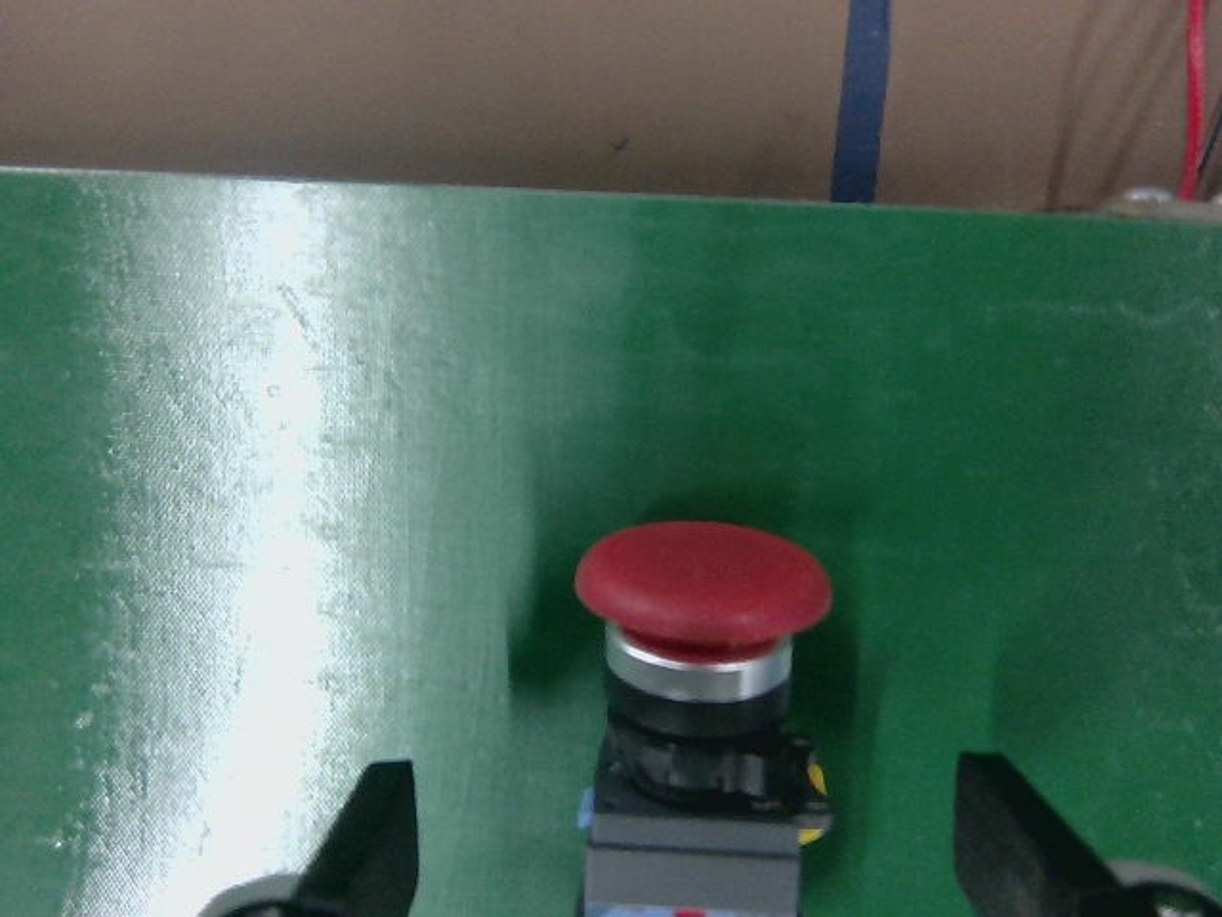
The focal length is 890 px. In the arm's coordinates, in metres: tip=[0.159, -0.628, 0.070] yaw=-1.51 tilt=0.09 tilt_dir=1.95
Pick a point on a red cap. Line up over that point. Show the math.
Red cap: pixel (694, 591)
Where the gripper would land: (680, 778)
Offset right in the image ≈ 0.003 m
Offset up in the image ≈ 0.041 m
Image right, in the arm's axes = (cos(yaw), sin(yaw)) = (cos(-1.51), sin(-1.51)) = (0.061, -0.998)
Image up, in the arm's axes = (-sin(yaw), cos(yaw)) = (0.998, 0.061)
Move = offset right × image right + offset up × image up = 0.003 × (0.061, -0.998) + 0.041 × (0.998, 0.061) = (0.041, 0.000) m
Target = tip + move = (0.159, -0.628) + (0.041, 0.000) = (0.200, -0.628) m
Distance to move = √(0.041² + 0.000²) = 0.041 m
Lined up before the move (within 0.02 m)? 0.041 ≥ 0.02, so no
